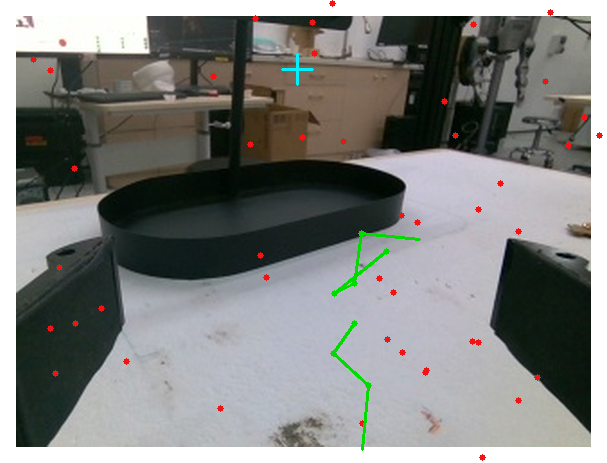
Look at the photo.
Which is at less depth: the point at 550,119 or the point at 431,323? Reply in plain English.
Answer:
The point at 431,323 is closer.
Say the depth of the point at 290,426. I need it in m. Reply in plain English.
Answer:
0.16 metres.
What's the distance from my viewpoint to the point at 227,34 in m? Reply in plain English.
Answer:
Maybe 1.87 metres.
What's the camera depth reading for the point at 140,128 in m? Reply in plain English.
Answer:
Roughly 1.97 metres.
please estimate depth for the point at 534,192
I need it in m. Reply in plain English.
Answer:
Estimated at 0.52 metres.
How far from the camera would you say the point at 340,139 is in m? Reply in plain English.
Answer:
It's about 3.31 metres away.
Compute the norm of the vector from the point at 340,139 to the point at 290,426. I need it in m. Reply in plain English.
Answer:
Somewhere around 3.28 metres.
